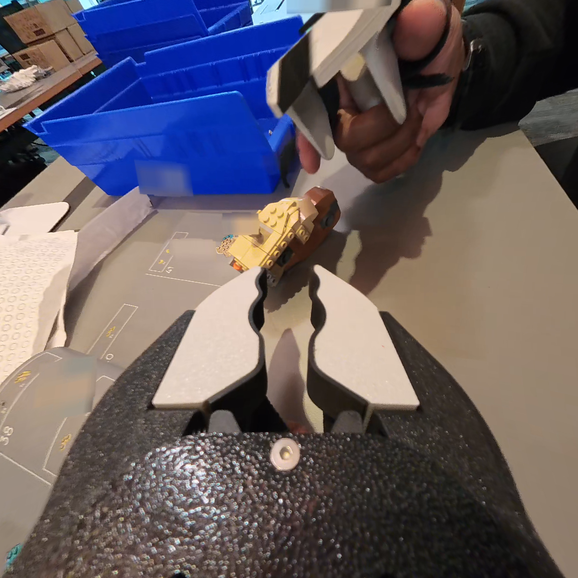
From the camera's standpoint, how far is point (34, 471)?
0.137 m

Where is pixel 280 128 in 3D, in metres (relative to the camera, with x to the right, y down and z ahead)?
(-0.009, -0.169, 0.255)

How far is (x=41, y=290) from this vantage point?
0.748ft

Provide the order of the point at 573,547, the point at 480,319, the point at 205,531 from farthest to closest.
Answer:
the point at 480,319 > the point at 573,547 > the point at 205,531

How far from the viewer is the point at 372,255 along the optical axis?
20.6cm

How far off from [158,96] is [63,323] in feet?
1.314

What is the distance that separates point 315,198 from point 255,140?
0.092m

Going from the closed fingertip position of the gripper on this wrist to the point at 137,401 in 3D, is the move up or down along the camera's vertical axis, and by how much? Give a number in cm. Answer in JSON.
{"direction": "down", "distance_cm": 4.0}

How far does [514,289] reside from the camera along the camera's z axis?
0.166 metres

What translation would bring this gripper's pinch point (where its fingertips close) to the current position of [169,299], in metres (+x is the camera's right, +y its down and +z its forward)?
(-0.109, 0.020, 0.079)

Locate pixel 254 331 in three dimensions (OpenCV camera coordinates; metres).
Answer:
(-0.012, 0.015, 0.084)

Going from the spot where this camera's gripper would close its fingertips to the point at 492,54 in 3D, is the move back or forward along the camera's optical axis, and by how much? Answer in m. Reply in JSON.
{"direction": "forward", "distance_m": 0.064}

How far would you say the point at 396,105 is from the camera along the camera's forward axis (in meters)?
0.122

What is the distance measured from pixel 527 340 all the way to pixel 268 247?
172 millimetres

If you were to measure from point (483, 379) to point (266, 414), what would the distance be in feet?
0.433

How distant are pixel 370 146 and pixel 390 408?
18.6 cm

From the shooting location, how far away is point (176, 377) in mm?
68

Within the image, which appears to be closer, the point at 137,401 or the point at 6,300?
the point at 137,401

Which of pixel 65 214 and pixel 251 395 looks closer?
pixel 251 395

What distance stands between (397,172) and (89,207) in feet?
1.354

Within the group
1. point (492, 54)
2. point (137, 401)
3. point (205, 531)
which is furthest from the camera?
point (492, 54)

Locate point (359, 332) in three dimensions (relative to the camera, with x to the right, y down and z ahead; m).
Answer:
(0.025, 0.015, 0.084)

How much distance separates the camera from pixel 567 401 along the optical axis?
129mm

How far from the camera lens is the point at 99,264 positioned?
0.909ft

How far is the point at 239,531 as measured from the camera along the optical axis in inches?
1.56

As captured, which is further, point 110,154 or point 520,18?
point 110,154

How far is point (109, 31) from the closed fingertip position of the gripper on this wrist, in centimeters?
70.7
